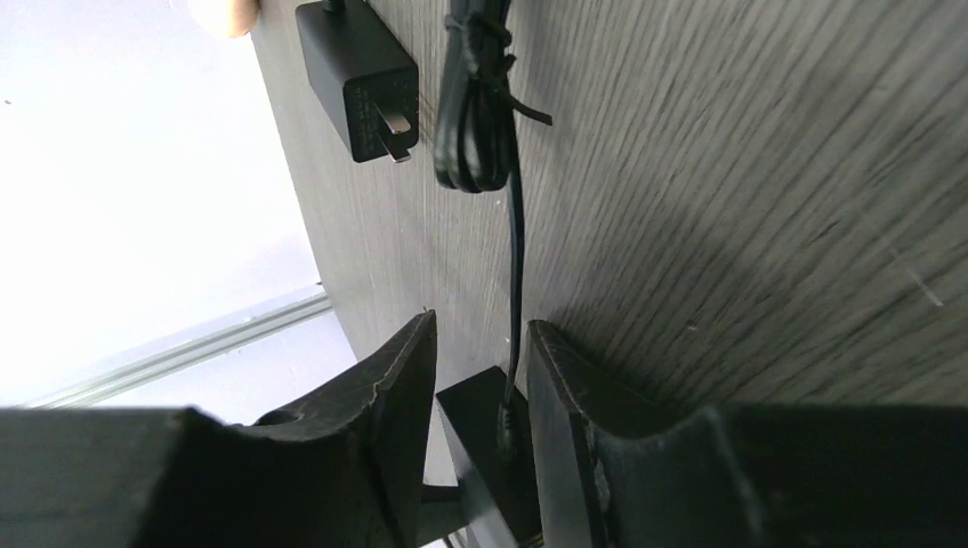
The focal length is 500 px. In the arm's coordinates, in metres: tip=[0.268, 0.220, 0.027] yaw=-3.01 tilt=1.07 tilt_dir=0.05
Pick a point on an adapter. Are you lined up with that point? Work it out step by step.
Adapter: at (361, 67)
Where the gripper would land if lowered vertically: (526, 309)
Offset right in the image ≈ -0.074 m
Offset up in the image ≈ 0.052 m
Image right, in the arm's axes = (cos(yaw), sin(yaw)) = (cos(-3.01), sin(-3.01)) = (-0.991, -0.131)
Image up, in the arm's axes = (-sin(yaw), cos(yaw)) = (0.131, -0.991)
Move = offset right * image right + offset up * image up = -0.074 * (-0.991, -0.131) + 0.052 * (0.131, -0.991) = (0.080, -0.042) m
Target = tip + move = (0.268, 0.220) + (0.080, -0.042) = (0.348, 0.178) m
Length of the move = sqrt(0.080^2 + (-0.042)^2) = 0.090 m
Lined up (within 0.02 m)? 0.090 >= 0.02, so no
